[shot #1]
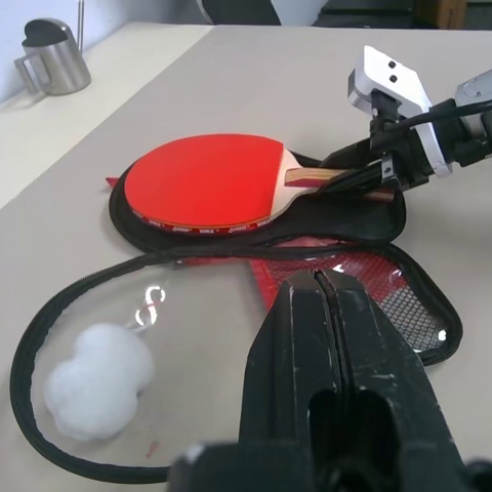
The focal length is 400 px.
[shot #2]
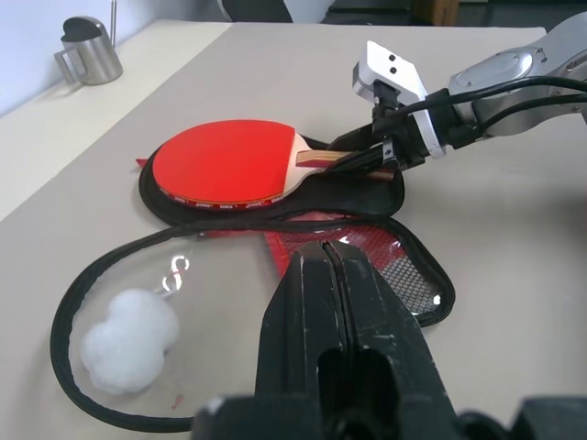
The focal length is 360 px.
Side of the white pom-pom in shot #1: left.
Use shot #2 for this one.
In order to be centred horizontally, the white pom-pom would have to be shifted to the right.
